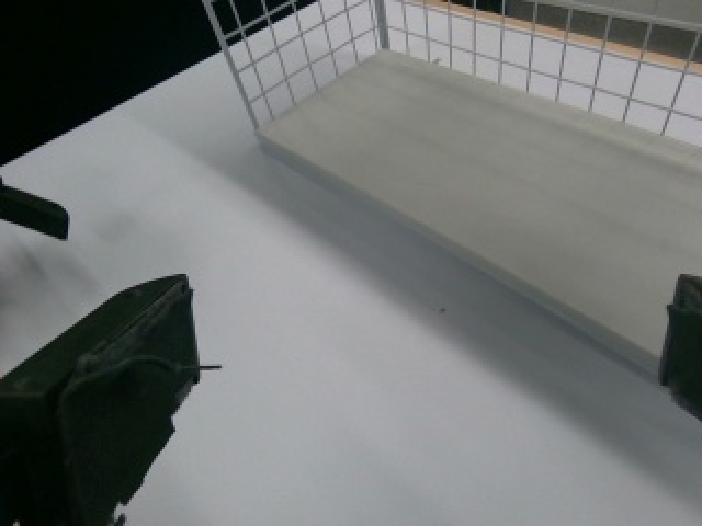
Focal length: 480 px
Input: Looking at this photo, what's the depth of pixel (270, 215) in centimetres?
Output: About 34.3 cm.
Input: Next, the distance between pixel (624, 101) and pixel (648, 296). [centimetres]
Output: About 19.0 cm.
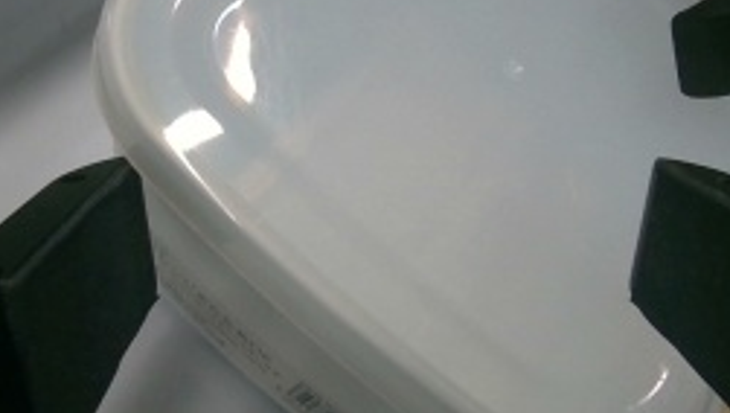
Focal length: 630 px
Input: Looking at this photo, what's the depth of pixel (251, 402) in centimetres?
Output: About 13.7 cm.
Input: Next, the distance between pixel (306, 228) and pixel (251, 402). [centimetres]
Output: About 6.4 cm.
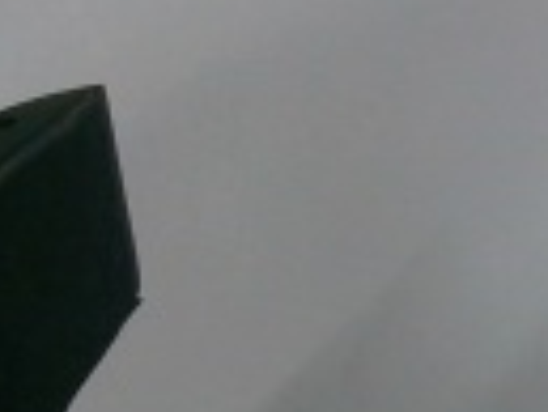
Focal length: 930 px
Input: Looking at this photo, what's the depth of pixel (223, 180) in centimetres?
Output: About 15.2 cm.
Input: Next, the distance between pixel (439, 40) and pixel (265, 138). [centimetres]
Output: About 3.4 cm.
